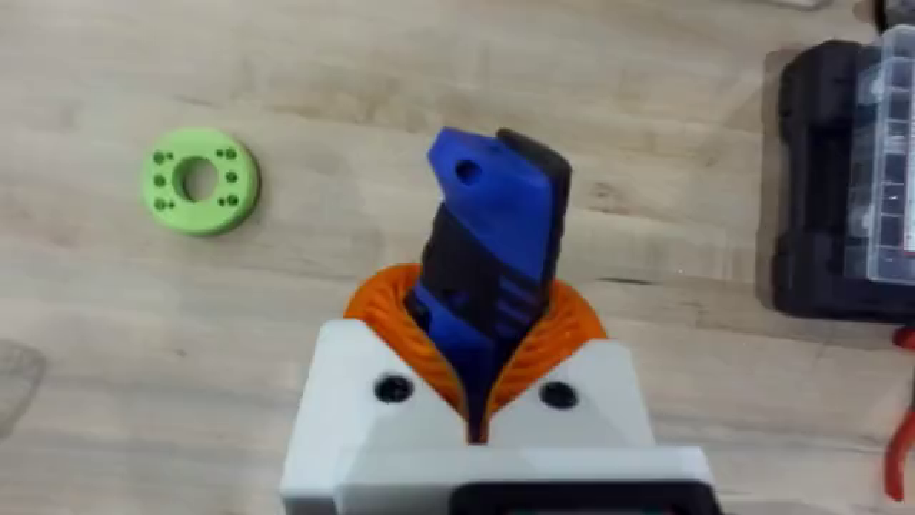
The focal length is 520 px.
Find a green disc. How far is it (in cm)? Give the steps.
Pixel: (202, 216)
Edge pixels: (143, 180), (259, 180)
Size in the image = 259 - 143 = 116 px
Real size: about 9.0 cm
Depth = focal length * real size / size in the image = 520 * 9.0 / 116 = 40.3 cm
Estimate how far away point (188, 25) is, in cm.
44.9
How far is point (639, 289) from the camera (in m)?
0.47
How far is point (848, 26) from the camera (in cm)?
49.1
